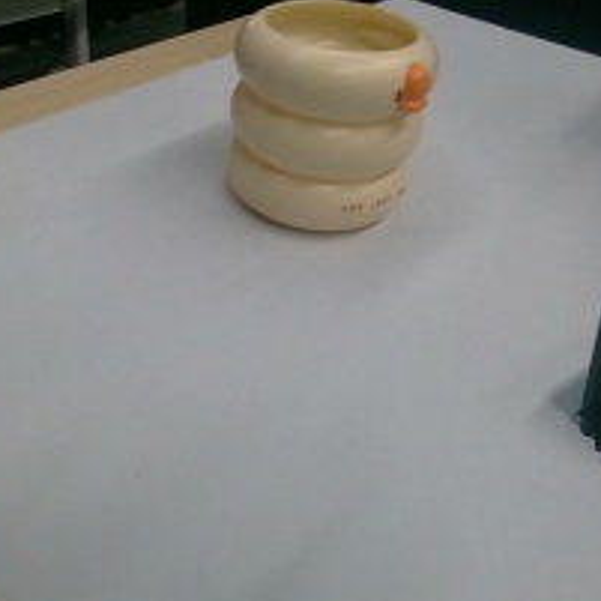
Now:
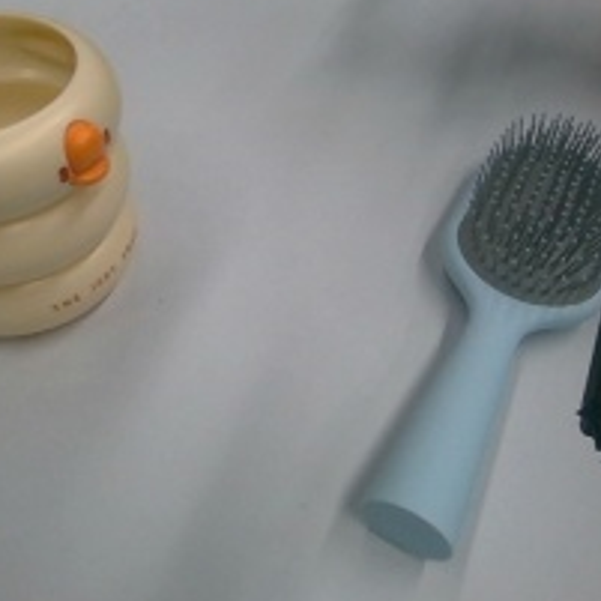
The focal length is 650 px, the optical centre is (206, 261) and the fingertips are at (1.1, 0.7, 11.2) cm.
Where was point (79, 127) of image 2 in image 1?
[417, 67]
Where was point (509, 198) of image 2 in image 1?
out of view
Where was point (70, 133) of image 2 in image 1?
[411, 69]
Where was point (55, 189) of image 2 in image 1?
[385, 107]
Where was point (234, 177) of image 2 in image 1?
[482, 186]
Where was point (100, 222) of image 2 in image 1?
[399, 153]
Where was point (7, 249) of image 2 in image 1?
[328, 147]
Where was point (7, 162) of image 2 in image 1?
[364, 75]
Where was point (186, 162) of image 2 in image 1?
[443, 169]
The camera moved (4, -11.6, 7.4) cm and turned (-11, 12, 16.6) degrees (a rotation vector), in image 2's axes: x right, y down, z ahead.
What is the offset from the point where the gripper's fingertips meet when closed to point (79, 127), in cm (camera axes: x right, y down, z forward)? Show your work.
Same point in image 1: (417, 67)
Lens distortion: small
Without the rotation = (417, 67) rotated by (11, -12, -16.6) degrees = (202, -104)
Parallax in y = -104 - 127 = -231 px
Pixels from centre = -104 - 261 = -365 px
Depth = (focal length · move down - pixels from centre · move ahead) / parallax = (650 · (-11.6) - (-365) · 7.4) / (-231) = (-7540 - (-2701)) / (-231) = -4839 / (-231) = 20.9 cm
Right of the camera = (x - centre x) · depth / focal length = (79 - 206) · 20.9 / 650 = -4.1 cm
Down from the camera = (y - centre y) · depth / focal length = (127 - 261) · 20.9 / 650 = -4.3 cm
From the fingertips = (right, down, depth) - fingertips = (-4.1, -4.3, 20.9) - (1.1, 0.7, 11.2) = (-5.2, -5.0, 9.7) cm
Between the fingers? no
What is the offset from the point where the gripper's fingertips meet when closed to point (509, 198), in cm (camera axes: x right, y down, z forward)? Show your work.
Same point in image 1: out of view, so can't triangulate
Depth ≈ 27.8 cm
Right of the camera = (x - centre x) · depth / focal length = (509 - 206) · 27.8 / 650 = 13.0 cm
Down from the camera = (y - centre y) · depth / focal length = (198 - 261) · 27.8 / 650 = -2.7 cm
From the fingertips = (right, down, depth) - fingertips = (13.0, -2.7, 27.8) - (1.1, 0.7, 11.2) = (11.9, -3.4, 16.6) cm
Between the fingers? no
